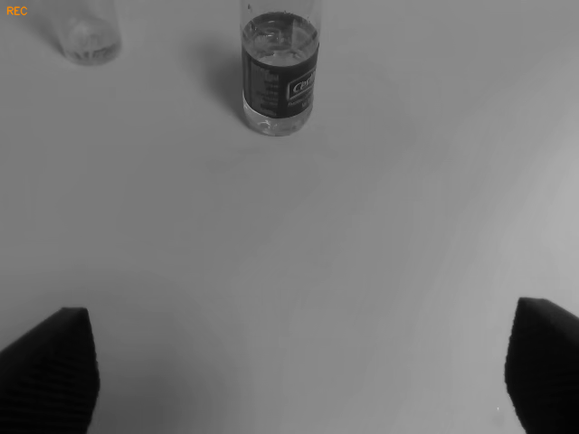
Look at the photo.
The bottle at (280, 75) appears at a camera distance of 15.8 inches.
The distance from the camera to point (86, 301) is 14.3 inches.
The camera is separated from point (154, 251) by 15.2 inches.
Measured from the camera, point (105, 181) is 16.6 inches away.
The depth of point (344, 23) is 21.8 inches.
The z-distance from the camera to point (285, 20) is 15.0 inches.
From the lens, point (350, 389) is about 13.3 inches away.
